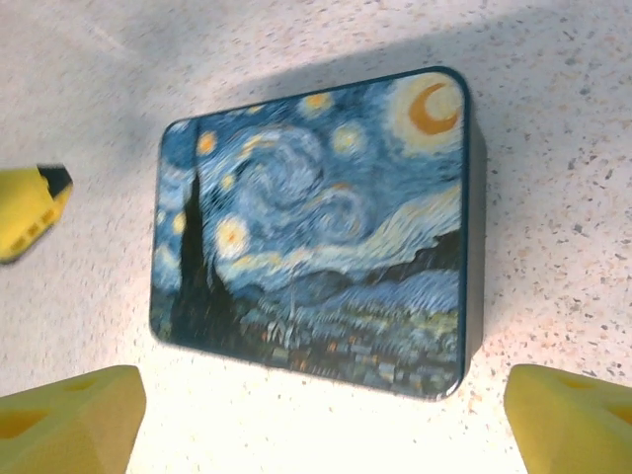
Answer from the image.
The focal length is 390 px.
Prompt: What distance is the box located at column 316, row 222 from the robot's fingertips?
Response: 0.090 m.

